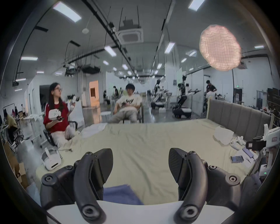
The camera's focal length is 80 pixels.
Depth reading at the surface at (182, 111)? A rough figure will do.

2.6 meters

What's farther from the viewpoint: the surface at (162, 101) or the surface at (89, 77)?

the surface at (89, 77)

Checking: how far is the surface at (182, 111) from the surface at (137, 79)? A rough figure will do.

5.6 meters

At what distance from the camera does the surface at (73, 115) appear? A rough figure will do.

1.9 meters

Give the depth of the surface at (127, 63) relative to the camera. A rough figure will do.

6.7 meters

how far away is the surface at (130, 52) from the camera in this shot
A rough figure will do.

5.9 meters

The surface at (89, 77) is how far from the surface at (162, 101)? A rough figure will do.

6.5 meters

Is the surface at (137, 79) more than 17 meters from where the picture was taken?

no

